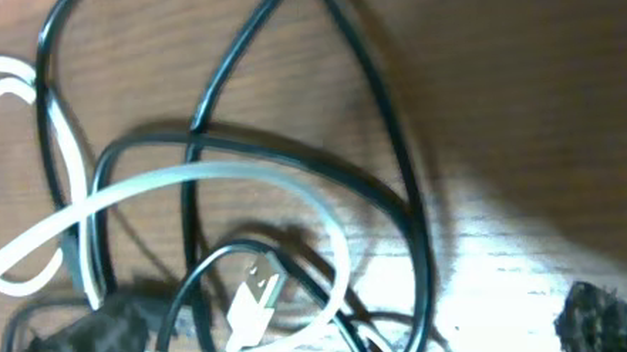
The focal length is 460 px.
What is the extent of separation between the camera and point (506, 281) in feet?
0.396

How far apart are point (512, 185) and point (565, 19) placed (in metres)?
0.043

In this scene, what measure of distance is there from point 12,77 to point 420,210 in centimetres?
17.8

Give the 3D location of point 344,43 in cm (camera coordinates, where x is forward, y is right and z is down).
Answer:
(13.3, 0.9, -3.8)

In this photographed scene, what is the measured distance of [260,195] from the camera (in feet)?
0.498

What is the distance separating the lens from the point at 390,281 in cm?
13.5

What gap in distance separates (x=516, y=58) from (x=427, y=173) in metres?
0.038

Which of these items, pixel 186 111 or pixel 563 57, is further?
pixel 186 111

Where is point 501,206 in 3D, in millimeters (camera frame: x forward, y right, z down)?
(119, 50, 8)

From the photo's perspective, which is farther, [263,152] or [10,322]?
[10,322]

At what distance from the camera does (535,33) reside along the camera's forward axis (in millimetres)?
111

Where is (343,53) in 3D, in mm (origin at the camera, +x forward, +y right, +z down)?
(133, 9, -36)

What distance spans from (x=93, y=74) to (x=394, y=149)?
0.397 feet

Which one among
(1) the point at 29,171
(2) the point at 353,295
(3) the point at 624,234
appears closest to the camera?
(3) the point at 624,234

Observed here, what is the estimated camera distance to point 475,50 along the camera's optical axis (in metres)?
0.117

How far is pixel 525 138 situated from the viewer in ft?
0.376

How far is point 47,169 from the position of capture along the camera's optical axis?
0.195 meters

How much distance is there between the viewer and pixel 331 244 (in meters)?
0.142

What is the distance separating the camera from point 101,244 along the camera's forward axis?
0.613 feet

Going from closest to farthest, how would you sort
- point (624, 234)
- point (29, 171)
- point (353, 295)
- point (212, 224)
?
point (624, 234) → point (353, 295) → point (212, 224) → point (29, 171)

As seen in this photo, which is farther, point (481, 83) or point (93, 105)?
point (93, 105)

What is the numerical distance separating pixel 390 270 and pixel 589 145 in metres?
0.063

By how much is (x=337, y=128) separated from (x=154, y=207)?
0.079 metres
